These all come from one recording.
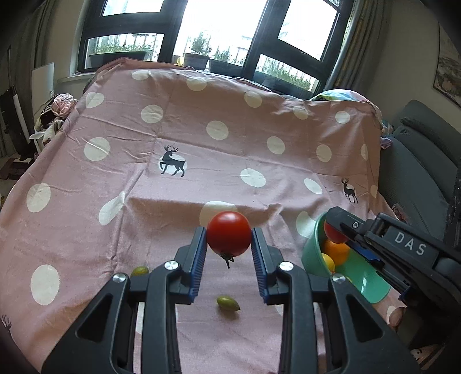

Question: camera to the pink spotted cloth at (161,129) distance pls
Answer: Approx. 16.8 inches.

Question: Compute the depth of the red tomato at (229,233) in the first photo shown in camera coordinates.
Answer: Approx. 4.4 inches.

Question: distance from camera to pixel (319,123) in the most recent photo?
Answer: Approx. 23.3 inches.

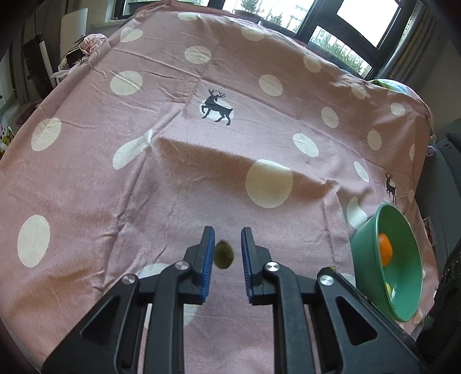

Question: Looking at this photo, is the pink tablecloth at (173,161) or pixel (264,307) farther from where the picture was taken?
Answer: The pink tablecloth at (173,161).

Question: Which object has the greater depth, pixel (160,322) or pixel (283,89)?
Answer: Pixel (283,89).

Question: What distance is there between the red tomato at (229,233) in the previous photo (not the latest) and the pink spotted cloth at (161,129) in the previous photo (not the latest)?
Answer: Approx. 16.1 inches.

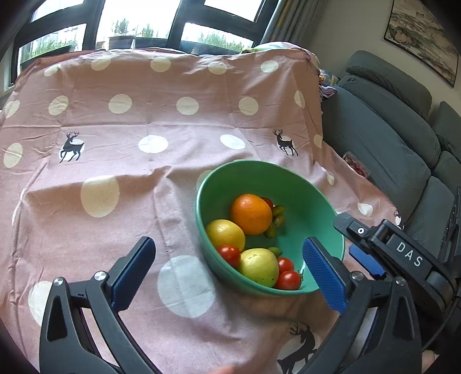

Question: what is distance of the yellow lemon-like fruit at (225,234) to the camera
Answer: Approx. 7.6 inches.

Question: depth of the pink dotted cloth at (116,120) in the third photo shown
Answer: Approx. 13.6 inches.

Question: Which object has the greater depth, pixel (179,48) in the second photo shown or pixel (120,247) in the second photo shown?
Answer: Pixel (179,48) in the second photo shown.

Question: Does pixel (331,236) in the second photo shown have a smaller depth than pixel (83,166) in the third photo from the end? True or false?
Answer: True.

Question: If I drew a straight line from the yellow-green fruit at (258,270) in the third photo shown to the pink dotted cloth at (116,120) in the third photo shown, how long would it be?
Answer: Approx. 17.3 inches.

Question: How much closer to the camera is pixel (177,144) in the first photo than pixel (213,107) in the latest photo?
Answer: 2.6 inches.

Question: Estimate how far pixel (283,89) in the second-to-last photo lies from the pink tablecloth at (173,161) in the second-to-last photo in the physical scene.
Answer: Approx. 14.0 inches.

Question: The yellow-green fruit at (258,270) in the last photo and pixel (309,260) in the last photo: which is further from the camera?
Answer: The yellow-green fruit at (258,270) in the last photo.

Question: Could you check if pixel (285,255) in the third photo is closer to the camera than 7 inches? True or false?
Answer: False.

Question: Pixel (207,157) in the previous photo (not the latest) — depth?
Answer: Approx. 8.3 inches.

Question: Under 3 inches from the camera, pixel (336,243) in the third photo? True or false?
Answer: False.

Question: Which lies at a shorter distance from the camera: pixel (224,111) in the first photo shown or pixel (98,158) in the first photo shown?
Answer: Pixel (98,158) in the first photo shown.

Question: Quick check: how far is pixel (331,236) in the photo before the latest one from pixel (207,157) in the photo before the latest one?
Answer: Approx. 7.4 inches.

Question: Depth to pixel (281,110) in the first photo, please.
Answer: Approx. 22.9 inches.

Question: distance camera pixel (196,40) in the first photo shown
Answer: Approx. 33.8 inches.

